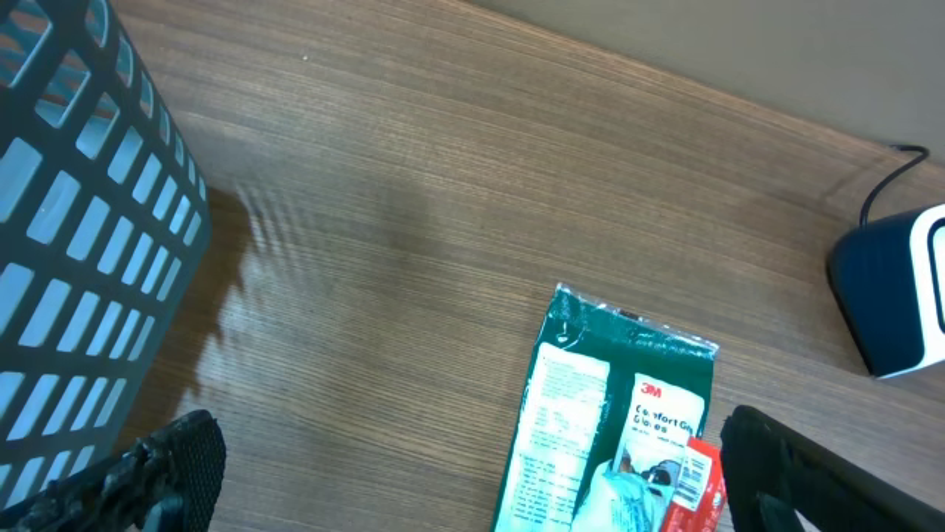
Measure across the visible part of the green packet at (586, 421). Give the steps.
Physical size ≈ 12.1 cm
Edge pixels: (521, 406), (686, 445)
Size in the image = sqrt((686 - 521)^2 + (445 - 406)^2) = 170 px
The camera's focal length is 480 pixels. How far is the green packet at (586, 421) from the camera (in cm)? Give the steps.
Depth = focal length * physical size / size in the image = 480 * 12.1 / 170 = 34.2 cm
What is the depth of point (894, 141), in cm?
45.2
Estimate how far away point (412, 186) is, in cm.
37.7
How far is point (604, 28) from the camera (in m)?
0.427
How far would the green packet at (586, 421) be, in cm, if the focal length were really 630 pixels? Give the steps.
Depth = focal length * physical size / size in the image = 630 * 12.1 / 170 = 44.8 cm
